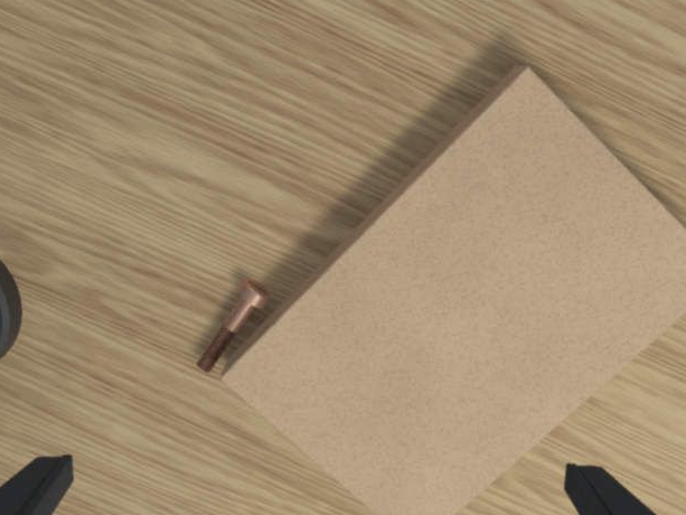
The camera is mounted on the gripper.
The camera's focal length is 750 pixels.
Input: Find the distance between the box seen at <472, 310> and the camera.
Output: 41.1 cm.
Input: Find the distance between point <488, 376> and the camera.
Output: 42.0 cm.
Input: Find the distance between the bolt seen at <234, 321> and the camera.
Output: 43.3 cm.
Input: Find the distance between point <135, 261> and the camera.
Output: 43.9 cm.
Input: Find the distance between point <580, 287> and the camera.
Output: 40.7 cm.
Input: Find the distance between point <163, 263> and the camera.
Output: 43.9 cm.
